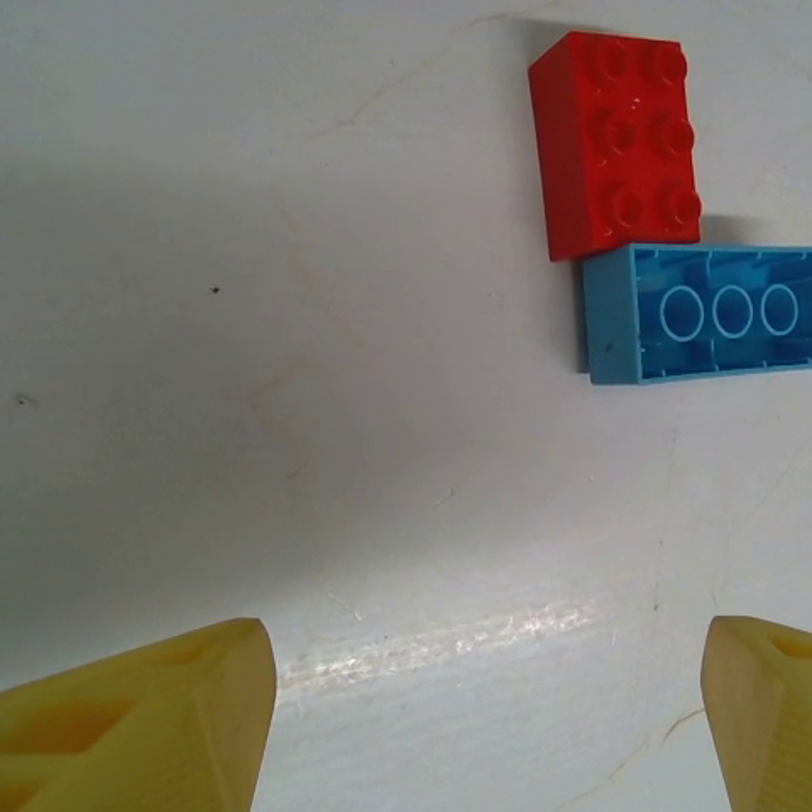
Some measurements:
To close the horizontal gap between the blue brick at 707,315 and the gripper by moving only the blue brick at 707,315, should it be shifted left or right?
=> left
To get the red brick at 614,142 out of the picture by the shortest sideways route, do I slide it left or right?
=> right
